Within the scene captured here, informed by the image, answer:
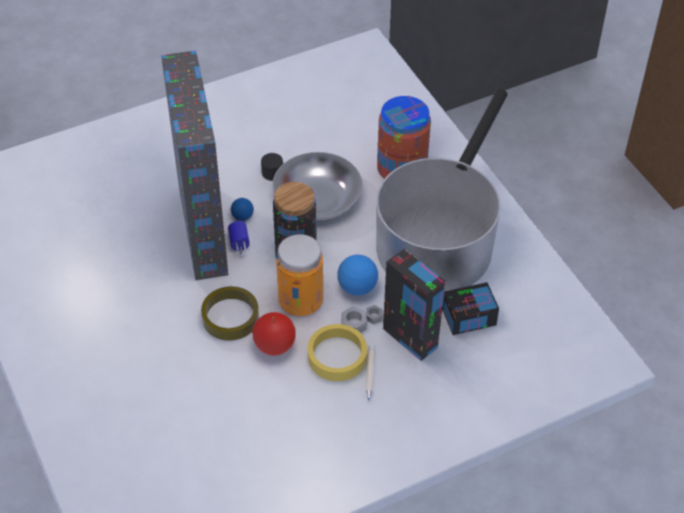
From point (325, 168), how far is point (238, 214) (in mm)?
188

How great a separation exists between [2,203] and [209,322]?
18.36 inches

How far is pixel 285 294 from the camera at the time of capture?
2.024 meters

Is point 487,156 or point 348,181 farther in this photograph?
point 487,156

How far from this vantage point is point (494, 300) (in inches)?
79.70

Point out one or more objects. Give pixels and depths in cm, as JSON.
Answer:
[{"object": "box", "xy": [196, 163], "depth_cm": 190.1}]

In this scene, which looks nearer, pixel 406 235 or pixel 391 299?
pixel 391 299

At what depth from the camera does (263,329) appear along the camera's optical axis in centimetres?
197.1

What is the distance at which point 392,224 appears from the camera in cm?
218.2

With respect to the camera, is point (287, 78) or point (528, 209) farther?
point (528, 209)

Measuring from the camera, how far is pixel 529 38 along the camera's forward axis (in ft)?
11.698

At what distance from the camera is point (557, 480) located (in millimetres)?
2868

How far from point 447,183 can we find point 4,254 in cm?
75.0

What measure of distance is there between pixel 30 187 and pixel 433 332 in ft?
2.527

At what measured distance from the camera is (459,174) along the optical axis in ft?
7.025

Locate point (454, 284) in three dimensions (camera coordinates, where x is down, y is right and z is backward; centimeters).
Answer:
(4.5, 18.2, -207.7)

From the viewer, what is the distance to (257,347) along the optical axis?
198.8cm

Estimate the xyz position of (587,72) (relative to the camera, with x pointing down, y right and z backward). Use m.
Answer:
(-0.536, 0.715, -3.738)
